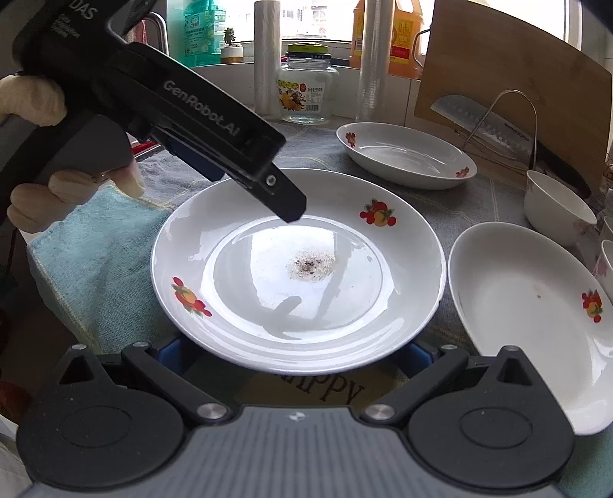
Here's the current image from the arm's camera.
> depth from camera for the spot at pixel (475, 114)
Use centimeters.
About 32 cm
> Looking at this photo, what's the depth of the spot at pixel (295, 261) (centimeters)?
About 19 cm
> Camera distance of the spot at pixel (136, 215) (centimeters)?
About 24 cm
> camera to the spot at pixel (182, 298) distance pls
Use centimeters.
About 15 cm
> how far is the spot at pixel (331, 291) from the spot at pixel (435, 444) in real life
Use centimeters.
About 13 cm
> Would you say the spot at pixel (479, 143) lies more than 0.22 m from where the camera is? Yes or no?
Yes
